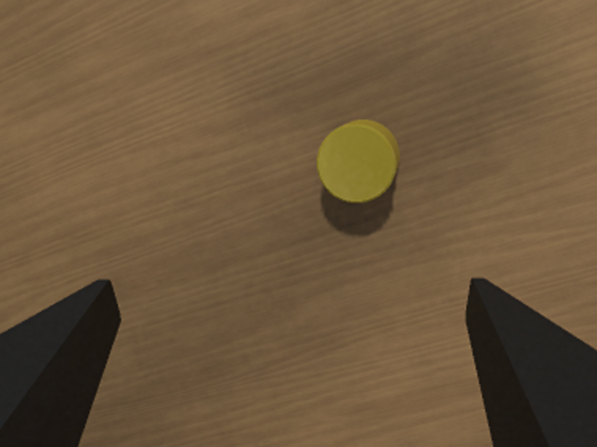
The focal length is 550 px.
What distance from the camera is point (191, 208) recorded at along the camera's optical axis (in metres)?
0.354

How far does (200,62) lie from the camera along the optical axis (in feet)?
1.077

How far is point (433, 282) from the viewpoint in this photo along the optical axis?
0.328 metres

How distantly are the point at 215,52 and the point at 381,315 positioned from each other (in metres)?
0.187

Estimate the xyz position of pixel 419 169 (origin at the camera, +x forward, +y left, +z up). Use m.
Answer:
(0.313, -0.069, 0.031)

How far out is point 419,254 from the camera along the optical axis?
326mm

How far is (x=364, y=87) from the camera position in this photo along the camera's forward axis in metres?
0.309

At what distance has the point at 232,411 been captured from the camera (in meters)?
0.384

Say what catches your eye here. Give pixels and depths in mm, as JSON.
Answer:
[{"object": "cylinder", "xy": [358, 161], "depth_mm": 287}]

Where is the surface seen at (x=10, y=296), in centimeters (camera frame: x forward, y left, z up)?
(40.4, 20.2, -5.1)

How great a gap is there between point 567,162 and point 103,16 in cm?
28.3

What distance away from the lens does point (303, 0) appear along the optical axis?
0.305 m

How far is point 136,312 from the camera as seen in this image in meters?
0.383
